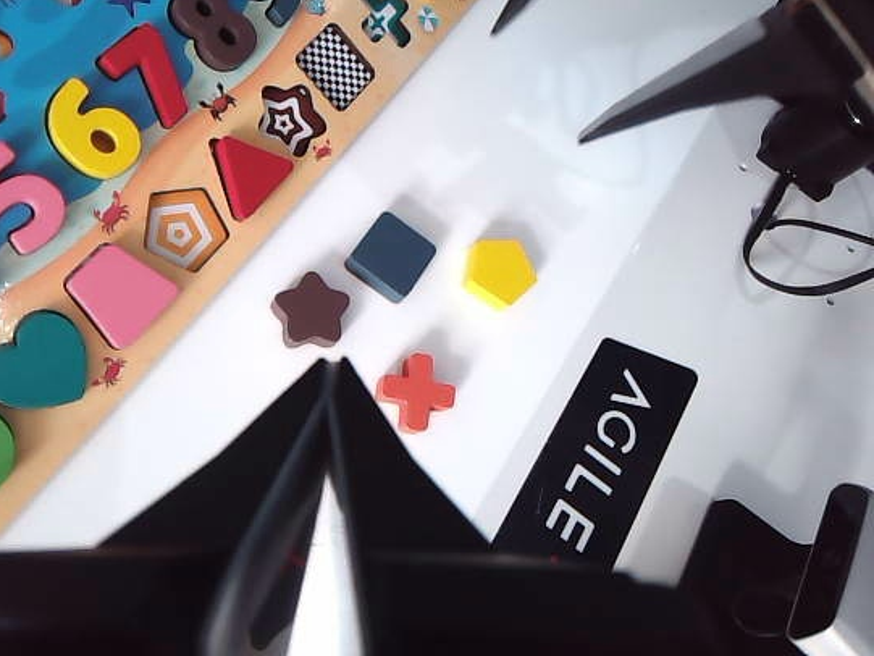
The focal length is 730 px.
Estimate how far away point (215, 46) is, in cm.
33.2
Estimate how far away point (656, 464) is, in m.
0.427
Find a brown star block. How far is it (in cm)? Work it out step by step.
Location: (309, 309)
Edges: (272, 309), (344, 309)
Size in pixels = 344 - 272 = 72 px
Actual size ≈ 3.3 cm
Distance = focal length · actual size / size in pixels = 730 · 3.3 / 72 = 33.5 cm
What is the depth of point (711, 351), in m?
0.464
